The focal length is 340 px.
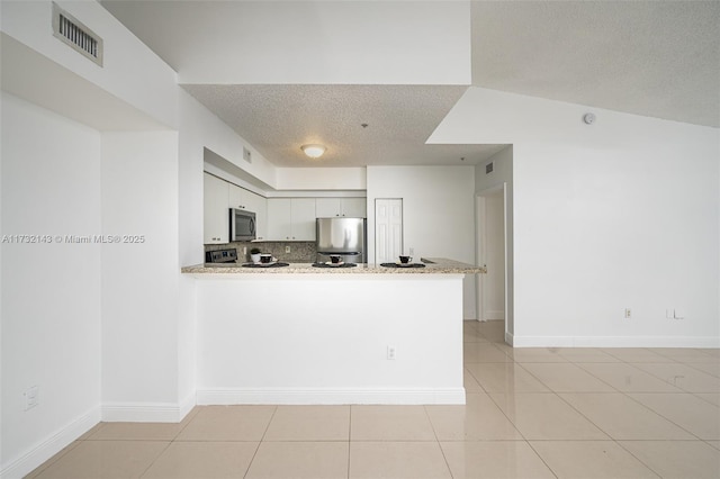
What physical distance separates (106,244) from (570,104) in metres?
4.81

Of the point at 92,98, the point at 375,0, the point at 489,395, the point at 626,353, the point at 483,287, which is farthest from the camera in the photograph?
the point at 483,287

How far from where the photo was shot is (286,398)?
8.50 ft

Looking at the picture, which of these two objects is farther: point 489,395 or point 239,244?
point 239,244

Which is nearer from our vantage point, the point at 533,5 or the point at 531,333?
the point at 533,5

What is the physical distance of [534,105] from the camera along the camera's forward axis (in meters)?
3.94

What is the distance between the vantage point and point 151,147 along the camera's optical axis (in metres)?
2.33

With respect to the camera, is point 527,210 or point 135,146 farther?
point 527,210

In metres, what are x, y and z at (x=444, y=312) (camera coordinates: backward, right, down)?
(-2.61, 0.66, 0.56)

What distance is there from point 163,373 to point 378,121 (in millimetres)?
2676

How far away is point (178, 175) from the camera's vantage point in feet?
7.71

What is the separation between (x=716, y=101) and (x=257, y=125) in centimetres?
459

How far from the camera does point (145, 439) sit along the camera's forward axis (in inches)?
84.7

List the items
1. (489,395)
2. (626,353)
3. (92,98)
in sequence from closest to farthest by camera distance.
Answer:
(92,98)
(489,395)
(626,353)

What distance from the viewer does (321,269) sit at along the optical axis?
2.50 m

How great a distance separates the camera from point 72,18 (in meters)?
1.55

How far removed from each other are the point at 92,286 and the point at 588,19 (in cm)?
401

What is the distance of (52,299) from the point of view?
203 centimetres

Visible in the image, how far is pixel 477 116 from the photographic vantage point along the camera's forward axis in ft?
12.9

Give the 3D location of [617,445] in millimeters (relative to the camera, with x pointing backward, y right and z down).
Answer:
(-2062, 1580, 1269)

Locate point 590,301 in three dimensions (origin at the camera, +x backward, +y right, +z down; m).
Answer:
(-3.92, 2.69, 0.73)

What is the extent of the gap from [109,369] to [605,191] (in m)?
5.11

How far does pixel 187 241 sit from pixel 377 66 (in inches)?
72.8
